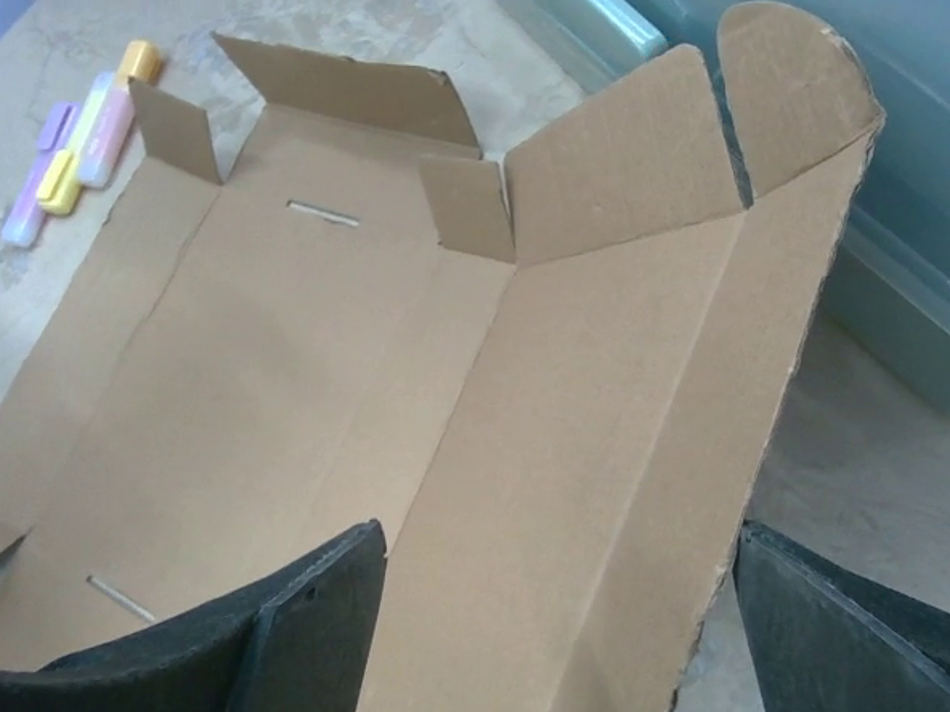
<question>How far must the arm move sideways so the gripper is aligned with the cardboard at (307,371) in mm? Return JSON. Positive means left.</question>
<answer>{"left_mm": 149}</answer>
<question>Looking down the gripper's axis, how far ahead of the tips is the cardboard in mm? Return JSON.</question>
<answer>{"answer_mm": 204}</answer>
